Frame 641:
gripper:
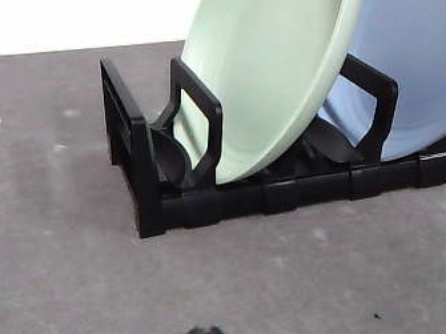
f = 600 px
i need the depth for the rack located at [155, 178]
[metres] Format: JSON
{"answer_m": 0.364}

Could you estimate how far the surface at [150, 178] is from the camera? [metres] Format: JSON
{"answer_m": 0.362}

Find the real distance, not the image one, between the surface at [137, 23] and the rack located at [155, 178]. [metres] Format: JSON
{"answer_m": 0.413}

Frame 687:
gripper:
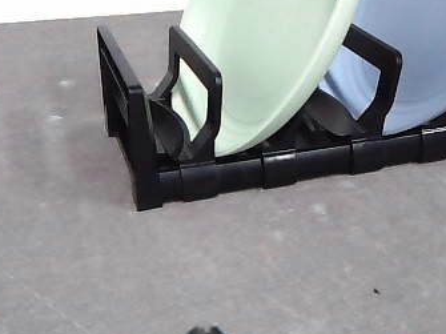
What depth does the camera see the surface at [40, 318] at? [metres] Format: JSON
{"answer_m": 0.284}

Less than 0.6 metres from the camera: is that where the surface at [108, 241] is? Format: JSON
{"answer": true}

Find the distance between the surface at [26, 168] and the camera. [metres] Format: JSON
{"answer_m": 0.408}

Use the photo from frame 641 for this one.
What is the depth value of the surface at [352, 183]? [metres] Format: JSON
{"answer_m": 0.412}

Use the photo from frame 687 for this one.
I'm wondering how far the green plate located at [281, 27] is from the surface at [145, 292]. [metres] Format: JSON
{"answer_m": 0.195}

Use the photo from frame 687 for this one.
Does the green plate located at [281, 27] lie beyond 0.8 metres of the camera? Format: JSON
{"answer": false}

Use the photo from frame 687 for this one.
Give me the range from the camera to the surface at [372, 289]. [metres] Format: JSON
{"answer_m": 0.307}

